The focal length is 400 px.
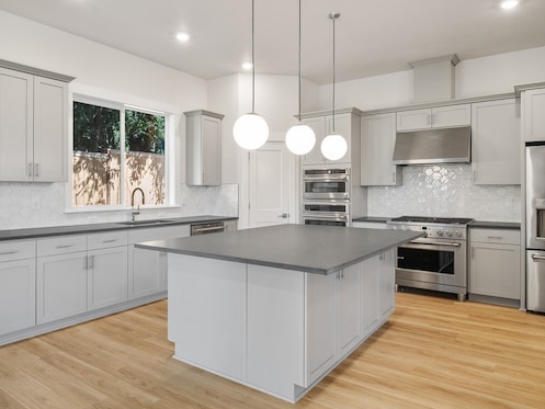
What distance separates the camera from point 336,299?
2.80 metres

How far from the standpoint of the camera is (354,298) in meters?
3.14

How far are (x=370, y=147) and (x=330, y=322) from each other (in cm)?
356

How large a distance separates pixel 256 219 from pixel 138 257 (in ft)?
6.55

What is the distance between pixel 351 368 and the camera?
2.97m

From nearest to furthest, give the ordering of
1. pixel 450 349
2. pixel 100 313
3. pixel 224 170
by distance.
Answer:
pixel 450 349 < pixel 100 313 < pixel 224 170

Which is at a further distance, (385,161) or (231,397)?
(385,161)

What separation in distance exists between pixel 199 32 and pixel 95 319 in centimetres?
328

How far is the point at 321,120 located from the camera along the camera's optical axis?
5.80 m

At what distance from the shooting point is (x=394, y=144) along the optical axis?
555 centimetres

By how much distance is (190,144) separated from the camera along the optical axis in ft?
18.8

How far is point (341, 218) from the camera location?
18.5 ft

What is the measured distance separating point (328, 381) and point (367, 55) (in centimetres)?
403

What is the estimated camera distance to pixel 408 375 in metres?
2.87

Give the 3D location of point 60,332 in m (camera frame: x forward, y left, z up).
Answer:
(3.66, 1.97, -1.19)

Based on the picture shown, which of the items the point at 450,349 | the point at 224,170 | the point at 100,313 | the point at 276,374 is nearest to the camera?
the point at 276,374

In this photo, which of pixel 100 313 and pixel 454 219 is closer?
pixel 100 313

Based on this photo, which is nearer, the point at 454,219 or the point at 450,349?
the point at 450,349

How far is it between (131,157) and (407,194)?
3897 mm

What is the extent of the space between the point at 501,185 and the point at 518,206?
0.32m

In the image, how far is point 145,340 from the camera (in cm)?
347

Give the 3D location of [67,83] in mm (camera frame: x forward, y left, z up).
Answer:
(4113, 2158, 1270)

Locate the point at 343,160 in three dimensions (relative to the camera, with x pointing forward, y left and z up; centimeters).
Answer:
(562, -100, 62)
